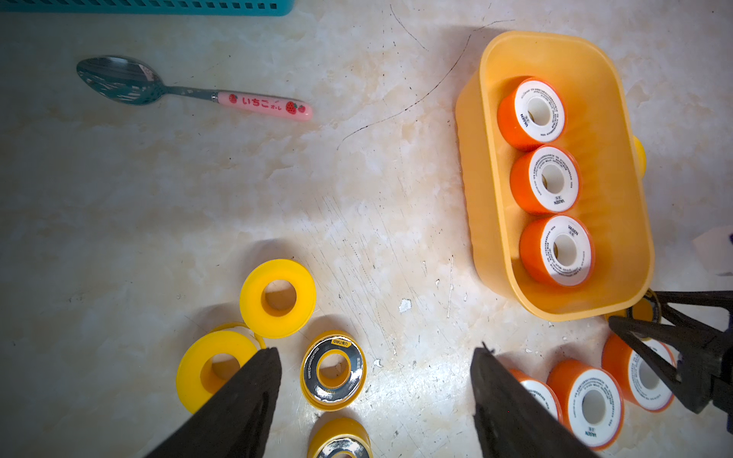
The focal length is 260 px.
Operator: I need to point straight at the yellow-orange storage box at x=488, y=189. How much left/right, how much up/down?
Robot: Right by 10.3 centimeters and up by 1.1 centimeters.
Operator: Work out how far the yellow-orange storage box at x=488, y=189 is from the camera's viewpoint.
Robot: 22.1 centimeters.
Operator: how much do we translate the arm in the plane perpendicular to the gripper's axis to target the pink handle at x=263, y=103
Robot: Left by 9.3 centimeters and up by 7.2 centimeters.
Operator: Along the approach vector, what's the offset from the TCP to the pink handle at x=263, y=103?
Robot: 18.6 centimeters.
